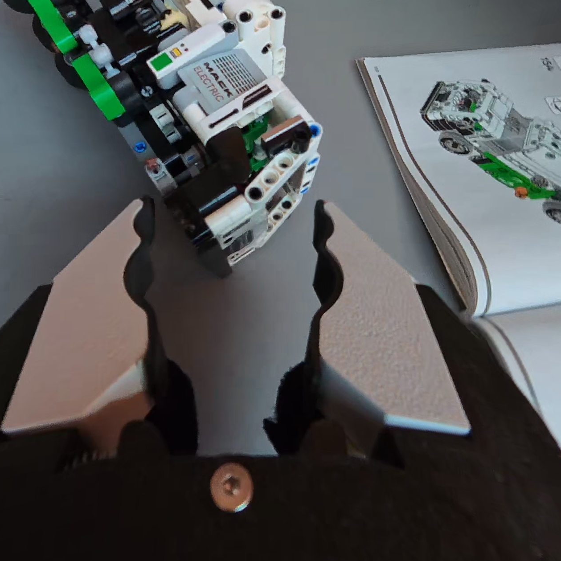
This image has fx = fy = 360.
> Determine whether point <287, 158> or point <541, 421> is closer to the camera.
point <541, 421>
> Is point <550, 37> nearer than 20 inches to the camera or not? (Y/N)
Y
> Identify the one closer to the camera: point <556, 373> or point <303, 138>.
point <303, 138>
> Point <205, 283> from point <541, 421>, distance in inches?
~5.8 inches
